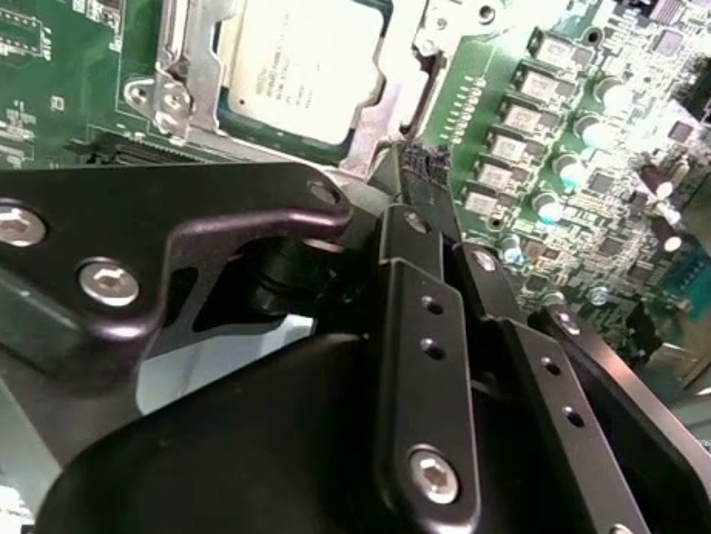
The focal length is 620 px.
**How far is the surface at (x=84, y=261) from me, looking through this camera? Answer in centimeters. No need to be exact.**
Approximately 8 centimeters.

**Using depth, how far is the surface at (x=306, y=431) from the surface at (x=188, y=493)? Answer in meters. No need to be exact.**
roughly 0.02 meters

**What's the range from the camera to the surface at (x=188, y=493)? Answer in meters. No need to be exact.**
I'd estimate 0.06 meters.

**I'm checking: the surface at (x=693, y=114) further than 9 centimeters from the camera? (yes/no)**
Yes.

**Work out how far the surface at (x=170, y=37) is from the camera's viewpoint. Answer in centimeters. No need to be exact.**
Approximately 18 centimeters.

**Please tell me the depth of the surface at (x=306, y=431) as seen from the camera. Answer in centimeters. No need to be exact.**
Estimated at 7 centimeters.

